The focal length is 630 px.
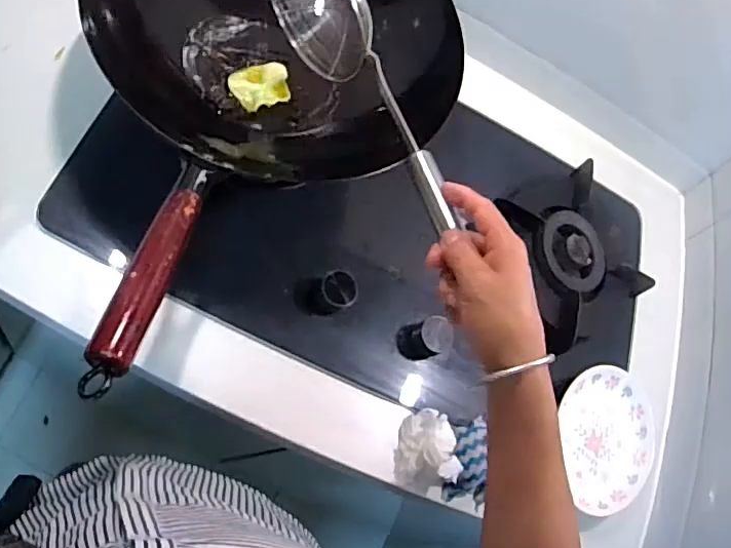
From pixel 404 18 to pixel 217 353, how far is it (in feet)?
1.236

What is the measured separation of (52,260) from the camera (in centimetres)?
57.5

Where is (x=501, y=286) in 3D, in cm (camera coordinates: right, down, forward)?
(9.0, 1.0, 40.6)

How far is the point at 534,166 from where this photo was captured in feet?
2.867

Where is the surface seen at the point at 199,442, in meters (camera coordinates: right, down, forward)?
(-0.322, 0.354, 1.242)

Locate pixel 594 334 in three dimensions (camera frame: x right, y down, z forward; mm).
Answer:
(312, 89, 809)

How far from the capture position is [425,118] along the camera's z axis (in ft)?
1.883

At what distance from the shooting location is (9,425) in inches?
44.71

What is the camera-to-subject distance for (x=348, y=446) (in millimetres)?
638

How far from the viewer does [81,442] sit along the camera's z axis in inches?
48.05

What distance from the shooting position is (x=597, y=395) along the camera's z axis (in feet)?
2.529

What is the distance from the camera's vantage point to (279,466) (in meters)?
1.307

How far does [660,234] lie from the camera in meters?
0.955
